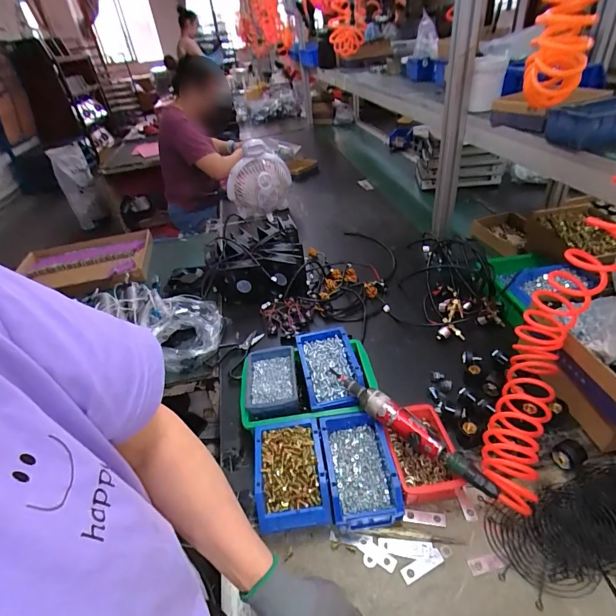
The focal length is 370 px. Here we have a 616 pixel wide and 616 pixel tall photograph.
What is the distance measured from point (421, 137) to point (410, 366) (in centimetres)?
161.0

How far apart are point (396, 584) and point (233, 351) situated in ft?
1.787

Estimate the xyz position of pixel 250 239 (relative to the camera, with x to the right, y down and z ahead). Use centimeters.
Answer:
(-16.8, -20.2, 109.6)

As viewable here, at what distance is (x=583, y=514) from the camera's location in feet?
1.739

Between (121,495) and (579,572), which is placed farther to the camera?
(579,572)

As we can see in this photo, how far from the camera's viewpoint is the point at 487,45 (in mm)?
994

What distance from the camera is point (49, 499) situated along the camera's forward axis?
206mm

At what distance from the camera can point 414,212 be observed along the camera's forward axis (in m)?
1.472

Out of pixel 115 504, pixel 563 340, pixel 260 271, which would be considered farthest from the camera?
pixel 260 271

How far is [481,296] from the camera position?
0.896 meters

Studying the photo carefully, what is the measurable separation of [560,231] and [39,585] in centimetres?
114.2

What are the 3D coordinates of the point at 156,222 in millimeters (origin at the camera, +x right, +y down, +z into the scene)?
(-1045, -591, 2565)

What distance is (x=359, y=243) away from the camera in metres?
1.281

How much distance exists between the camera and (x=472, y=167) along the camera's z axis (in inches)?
56.08

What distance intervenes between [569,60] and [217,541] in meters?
0.733

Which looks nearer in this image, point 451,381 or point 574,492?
point 574,492

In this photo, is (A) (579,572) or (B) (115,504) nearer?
(B) (115,504)

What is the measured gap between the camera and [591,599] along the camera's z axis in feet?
1.507

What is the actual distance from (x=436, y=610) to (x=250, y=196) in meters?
1.282

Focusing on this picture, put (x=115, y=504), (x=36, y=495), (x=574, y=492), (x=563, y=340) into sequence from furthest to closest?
(x=563, y=340) → (x=574, y=492) → (x=115, y=504) → (x=36, y=495)

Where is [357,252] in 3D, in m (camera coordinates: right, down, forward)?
(0.172, -0.193, 1.286)

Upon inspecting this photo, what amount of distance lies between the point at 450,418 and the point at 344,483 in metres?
0.226

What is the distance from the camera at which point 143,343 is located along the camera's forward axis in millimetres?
326
